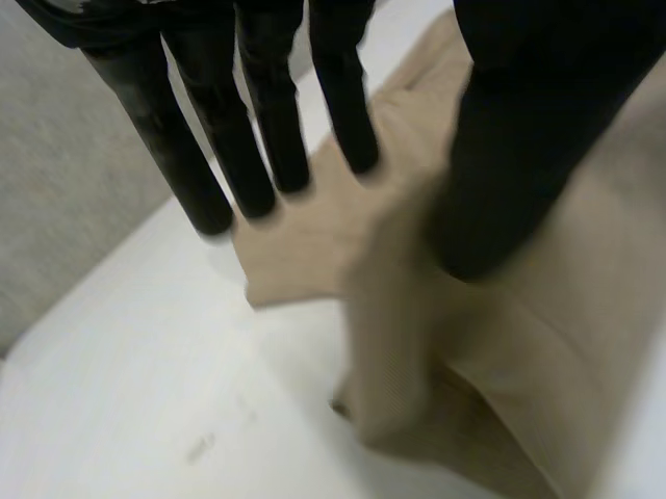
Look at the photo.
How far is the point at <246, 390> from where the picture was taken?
32.3 centimeters.
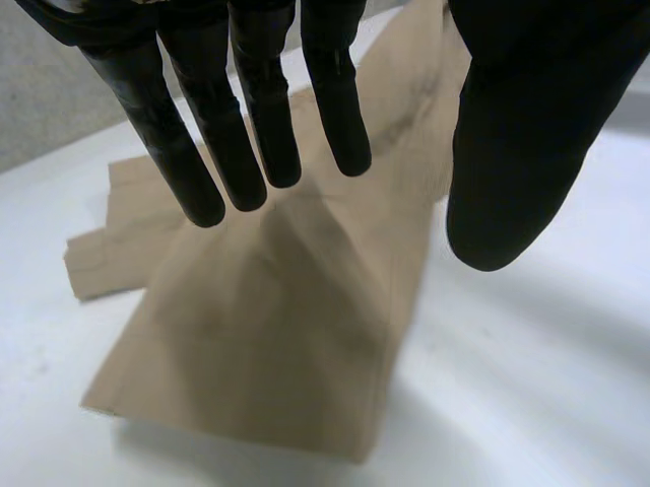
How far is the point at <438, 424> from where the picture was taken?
18.2 centimeters.
